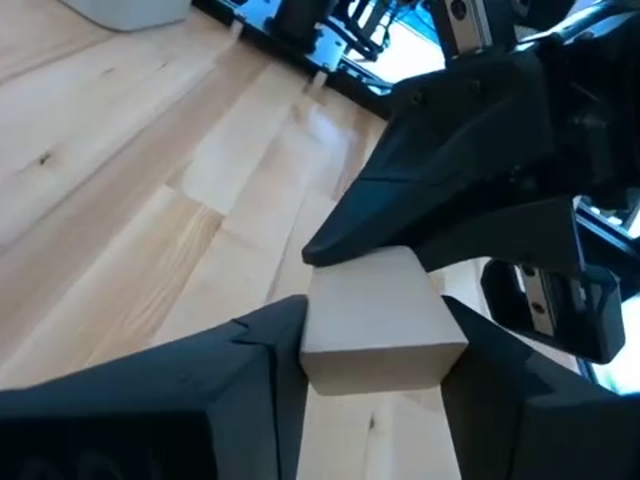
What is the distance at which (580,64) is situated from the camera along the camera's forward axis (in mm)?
128

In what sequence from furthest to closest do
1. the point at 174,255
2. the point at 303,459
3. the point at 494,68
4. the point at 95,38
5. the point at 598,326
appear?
the point at 95,38, the point at 174,255, the point at 303,459, the point at 598,326, the point at 494,68

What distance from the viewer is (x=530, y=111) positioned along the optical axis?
0.396ft

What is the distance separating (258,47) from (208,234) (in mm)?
310

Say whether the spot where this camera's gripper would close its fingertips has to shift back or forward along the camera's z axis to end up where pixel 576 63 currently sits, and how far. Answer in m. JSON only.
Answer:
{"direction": "forward", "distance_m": 0.019}

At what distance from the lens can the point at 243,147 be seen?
345 mm

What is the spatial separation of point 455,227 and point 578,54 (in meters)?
0.06

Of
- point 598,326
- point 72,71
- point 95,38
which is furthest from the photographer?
point 95,38

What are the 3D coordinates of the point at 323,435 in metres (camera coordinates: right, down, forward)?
(0.002, 0.096, 0.211)

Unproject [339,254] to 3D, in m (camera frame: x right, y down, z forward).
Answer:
(0.006, 0.004, 0.123)

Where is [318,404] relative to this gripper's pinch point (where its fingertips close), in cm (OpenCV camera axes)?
(-1.3, 6.5, 11.2)

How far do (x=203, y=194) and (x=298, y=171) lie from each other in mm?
96

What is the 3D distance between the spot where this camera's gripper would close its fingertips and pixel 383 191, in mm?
41

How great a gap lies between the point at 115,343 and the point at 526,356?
17.7 centimetres

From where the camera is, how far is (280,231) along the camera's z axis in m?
0.30

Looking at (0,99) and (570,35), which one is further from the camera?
(0,99)

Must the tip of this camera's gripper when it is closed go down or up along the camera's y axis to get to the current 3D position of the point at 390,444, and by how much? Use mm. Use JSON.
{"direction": "down", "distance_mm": 88}

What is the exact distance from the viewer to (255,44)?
0.49 m

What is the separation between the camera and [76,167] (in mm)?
250

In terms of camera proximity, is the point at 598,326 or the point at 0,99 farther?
the point at 0,99

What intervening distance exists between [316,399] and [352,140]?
292 mm

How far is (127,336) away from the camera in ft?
0.65

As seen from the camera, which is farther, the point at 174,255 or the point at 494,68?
the point at 174,255

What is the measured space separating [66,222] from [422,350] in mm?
210

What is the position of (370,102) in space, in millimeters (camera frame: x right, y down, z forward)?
(60, -165, 517)

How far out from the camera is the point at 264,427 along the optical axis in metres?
0.06

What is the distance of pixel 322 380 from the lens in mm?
82
